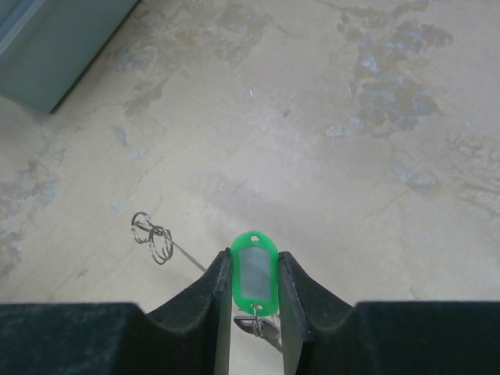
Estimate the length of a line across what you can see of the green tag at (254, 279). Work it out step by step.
Actual size: about 3.8 cm
Edges: (253, 230), (256, 315)
Size in the image = sqrt((256 - 253)^2 + (315 - 230)^2) = 85 px
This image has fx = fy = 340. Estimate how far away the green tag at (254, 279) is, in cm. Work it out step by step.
Distance from the camera = focal length * actual size / size in the image = 340 * 3.8 / 85 = 15.2 cm
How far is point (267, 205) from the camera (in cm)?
36.7
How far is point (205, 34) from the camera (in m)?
0.45
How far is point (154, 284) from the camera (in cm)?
37.6
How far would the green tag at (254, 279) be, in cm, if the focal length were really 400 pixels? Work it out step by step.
Distance from the camera = focal length * actual size / size in the image = 400 * 3.8 / 85 = 17.9 cm
